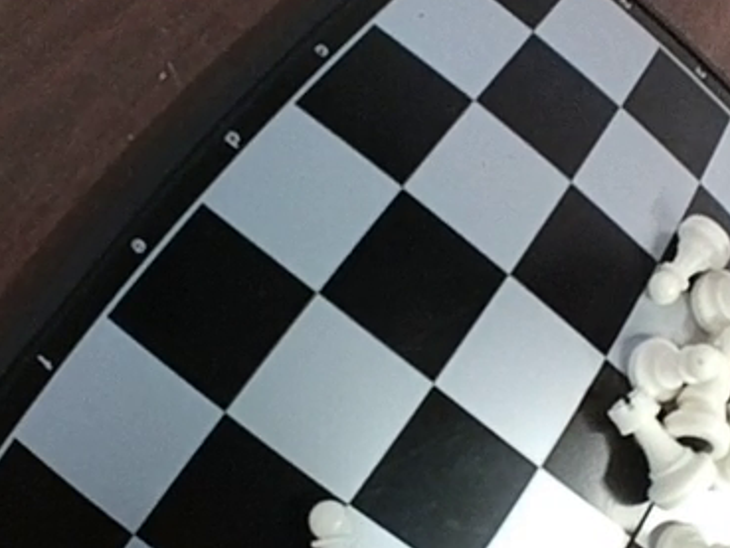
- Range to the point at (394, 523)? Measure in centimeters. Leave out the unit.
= 13.2
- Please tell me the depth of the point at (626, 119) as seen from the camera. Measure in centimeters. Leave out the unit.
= 17.1
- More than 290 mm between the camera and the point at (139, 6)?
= No.
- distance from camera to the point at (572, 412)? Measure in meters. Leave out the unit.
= 0.147
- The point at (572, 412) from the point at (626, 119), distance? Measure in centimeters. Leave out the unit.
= 8.2
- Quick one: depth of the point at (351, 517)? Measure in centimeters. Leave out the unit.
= 13.1
